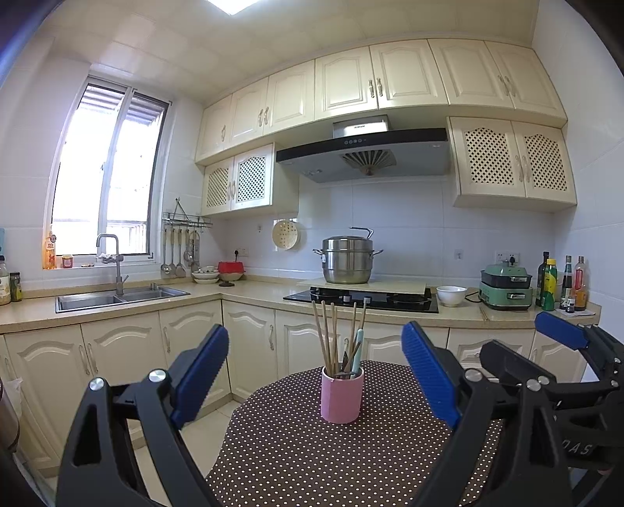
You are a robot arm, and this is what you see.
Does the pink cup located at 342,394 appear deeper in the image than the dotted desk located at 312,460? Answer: yes
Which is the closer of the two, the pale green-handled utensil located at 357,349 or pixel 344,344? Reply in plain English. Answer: Should be the pale green-handled utensil located at 357,349.
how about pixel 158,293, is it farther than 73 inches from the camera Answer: no
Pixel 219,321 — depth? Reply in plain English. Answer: Around 52 inches.
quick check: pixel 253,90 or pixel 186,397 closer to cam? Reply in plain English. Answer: The nearer one is pixel 186,397.
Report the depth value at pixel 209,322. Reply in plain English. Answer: Its depth is about 49 inches.
